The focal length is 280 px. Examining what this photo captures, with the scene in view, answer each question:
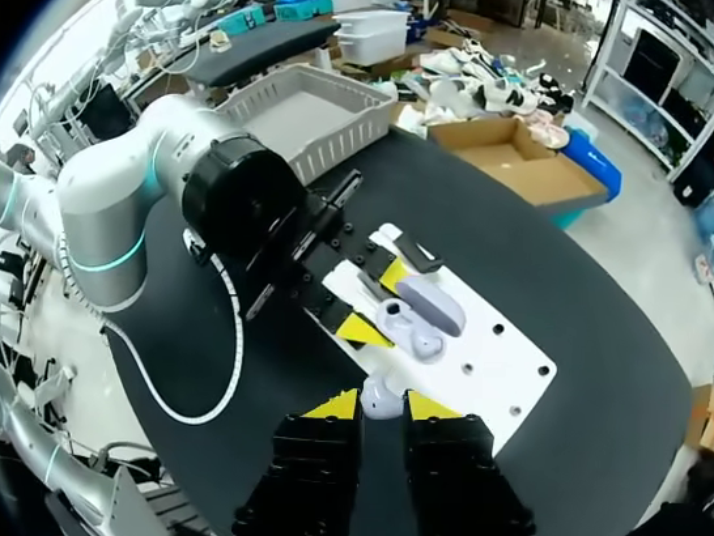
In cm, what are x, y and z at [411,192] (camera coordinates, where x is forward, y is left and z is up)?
(40.1, -8.0, 11.5)

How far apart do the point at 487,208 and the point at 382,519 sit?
448 millimetres

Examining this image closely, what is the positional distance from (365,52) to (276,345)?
1.65m

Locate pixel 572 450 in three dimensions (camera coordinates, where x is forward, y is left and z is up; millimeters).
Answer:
(210, -268, -229)

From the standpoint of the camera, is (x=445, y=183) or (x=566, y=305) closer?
(x=566, y=305)

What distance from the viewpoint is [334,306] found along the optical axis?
0.583 feet

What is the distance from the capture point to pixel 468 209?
37.6 centimetres

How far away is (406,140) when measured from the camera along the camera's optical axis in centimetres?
45.8

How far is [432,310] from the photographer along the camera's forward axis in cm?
14.9

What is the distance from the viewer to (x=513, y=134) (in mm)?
712

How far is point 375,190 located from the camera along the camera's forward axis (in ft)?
1.35

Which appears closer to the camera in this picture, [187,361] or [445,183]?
[187,361]

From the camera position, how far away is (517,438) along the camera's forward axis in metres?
0.24

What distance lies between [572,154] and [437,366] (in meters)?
1.19

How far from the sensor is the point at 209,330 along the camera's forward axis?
0.35 m

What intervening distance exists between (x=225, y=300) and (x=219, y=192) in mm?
278

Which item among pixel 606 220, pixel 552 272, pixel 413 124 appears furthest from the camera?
pixel 606 220
